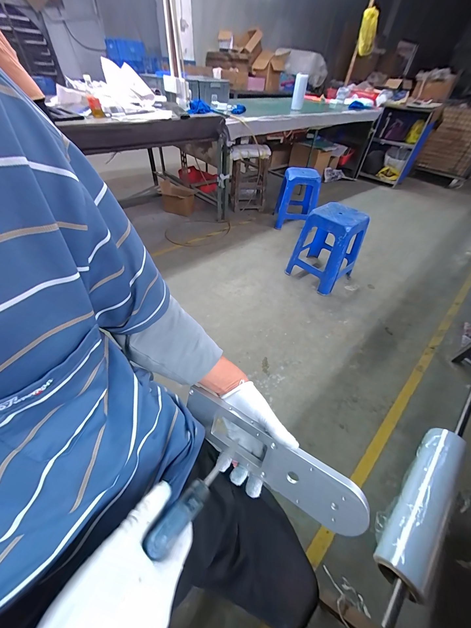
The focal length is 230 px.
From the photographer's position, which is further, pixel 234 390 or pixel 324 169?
pixel 324 169

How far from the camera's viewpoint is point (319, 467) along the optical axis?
31.0 cm

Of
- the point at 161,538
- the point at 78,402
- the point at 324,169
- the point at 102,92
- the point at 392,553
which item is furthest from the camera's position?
the point at 324,169

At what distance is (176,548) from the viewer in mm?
209

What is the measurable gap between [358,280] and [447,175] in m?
1.458

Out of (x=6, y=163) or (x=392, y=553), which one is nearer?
(x=6, y=163)

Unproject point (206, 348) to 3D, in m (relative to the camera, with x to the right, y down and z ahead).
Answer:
(-0.048, 0.057, 0.374)

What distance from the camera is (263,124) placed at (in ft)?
5.073

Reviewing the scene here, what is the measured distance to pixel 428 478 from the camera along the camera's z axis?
601mm

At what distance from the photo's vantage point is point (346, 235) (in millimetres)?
1115

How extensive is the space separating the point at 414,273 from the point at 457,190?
124.5 centimetres

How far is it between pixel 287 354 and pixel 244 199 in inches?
63.16

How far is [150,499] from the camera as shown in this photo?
228 millimetres

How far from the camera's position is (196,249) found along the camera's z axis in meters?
1.712

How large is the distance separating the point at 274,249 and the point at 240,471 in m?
1.520

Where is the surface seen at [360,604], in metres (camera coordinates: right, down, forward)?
(0.266, 0.618, 0.480)

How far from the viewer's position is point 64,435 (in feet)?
0.722

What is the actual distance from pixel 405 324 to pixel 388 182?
5.440ft

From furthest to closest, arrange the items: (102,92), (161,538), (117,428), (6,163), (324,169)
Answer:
(324,169) > (102,92) > (117,428) > (161,538) > (6,163)

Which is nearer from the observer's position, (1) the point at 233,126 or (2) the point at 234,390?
(2) the point at 234,390

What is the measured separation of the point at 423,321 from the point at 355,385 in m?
0.556

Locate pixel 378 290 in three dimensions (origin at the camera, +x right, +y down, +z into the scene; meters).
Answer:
(0.860, -0.141, 1.359)

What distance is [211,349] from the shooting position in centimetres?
37.8
